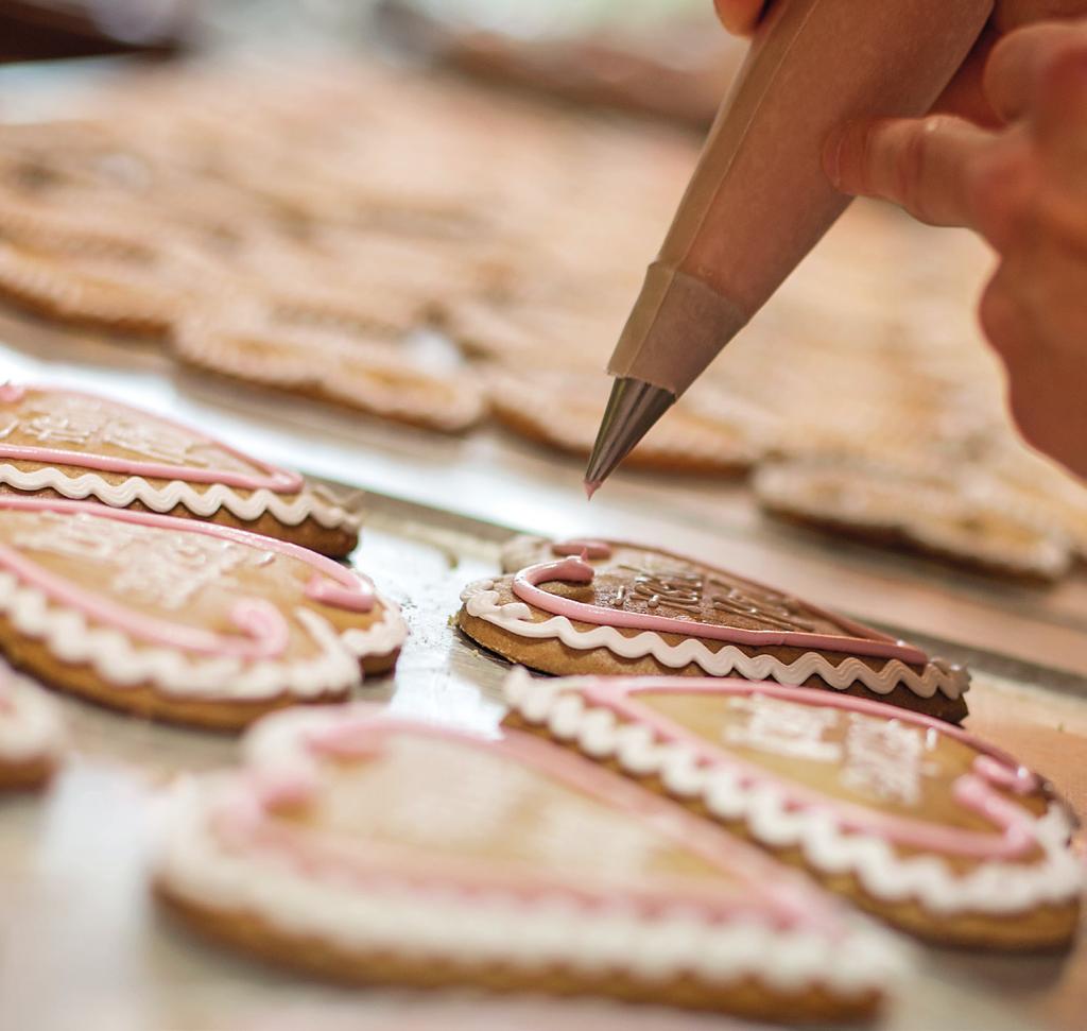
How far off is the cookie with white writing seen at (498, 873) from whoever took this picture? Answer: From the viewpoint of this photo, the cookie with white writing seen at (498, 873) is 10.0 inches away.
